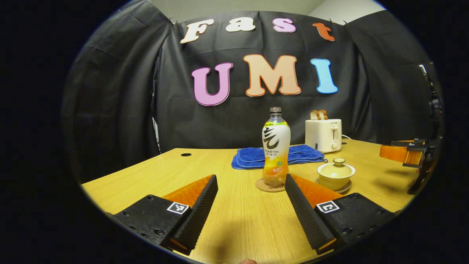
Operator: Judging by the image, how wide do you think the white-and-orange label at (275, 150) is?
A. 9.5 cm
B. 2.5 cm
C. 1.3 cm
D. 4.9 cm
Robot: D. 4.9 cm
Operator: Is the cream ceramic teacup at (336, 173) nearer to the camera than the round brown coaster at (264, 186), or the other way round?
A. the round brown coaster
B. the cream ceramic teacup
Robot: B. the cream ceramic teacup
